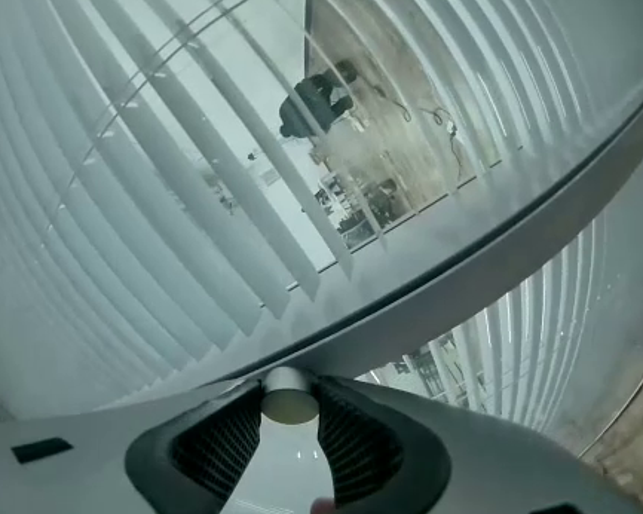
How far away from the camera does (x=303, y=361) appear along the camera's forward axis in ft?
0.369

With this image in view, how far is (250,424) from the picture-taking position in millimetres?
85

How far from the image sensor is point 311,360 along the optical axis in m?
0.113

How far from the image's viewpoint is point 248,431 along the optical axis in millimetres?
83
